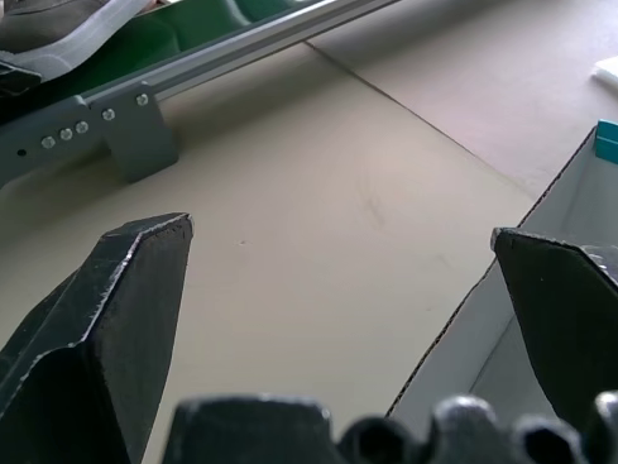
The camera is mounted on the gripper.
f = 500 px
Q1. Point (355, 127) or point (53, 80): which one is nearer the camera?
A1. point (53, 80)

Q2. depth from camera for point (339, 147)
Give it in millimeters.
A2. 351

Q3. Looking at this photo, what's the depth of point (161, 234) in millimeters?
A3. 85

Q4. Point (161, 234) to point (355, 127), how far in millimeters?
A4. 294

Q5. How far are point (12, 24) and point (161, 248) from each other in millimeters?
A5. 272

